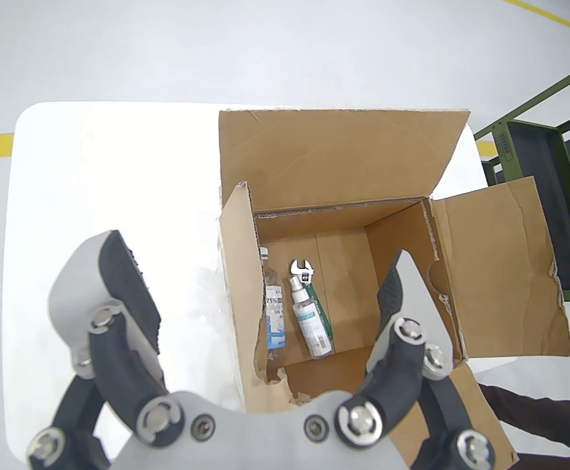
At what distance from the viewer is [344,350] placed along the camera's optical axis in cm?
47.7

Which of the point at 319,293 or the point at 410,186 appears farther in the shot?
the point at 319,293

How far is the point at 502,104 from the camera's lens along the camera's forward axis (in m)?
1.821

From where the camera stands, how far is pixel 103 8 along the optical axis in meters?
1.154

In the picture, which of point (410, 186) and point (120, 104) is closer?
point (410, 186)

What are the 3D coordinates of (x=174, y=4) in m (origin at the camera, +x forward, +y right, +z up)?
(1.273, -0.560, 1.182)

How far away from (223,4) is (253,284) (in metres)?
1.743

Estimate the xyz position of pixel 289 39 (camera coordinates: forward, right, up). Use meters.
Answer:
(1.434, 0.026, 1.062)

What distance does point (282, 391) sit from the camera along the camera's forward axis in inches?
7.85

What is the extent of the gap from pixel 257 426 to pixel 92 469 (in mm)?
46

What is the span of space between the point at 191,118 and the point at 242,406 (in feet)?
1.719

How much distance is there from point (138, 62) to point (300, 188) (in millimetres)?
1307

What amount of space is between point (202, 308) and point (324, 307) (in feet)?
0.710

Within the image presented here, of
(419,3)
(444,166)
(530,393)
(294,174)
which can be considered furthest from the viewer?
(419,3)

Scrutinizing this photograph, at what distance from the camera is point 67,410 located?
0.066 meters

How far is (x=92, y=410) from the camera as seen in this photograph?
71 mm

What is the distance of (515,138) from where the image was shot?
0.981 metres

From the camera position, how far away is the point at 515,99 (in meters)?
1.885

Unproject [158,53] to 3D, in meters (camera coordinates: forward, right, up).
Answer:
(1.186, -0.592, 0.856)

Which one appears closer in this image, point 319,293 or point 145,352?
point 145,352

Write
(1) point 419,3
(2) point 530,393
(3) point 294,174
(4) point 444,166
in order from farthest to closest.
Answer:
(1) point 419,3 → (2) point 530,393 → (4) point 444,166 → (3) point 294,174

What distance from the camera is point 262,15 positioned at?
1421 mm

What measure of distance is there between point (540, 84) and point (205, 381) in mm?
2996
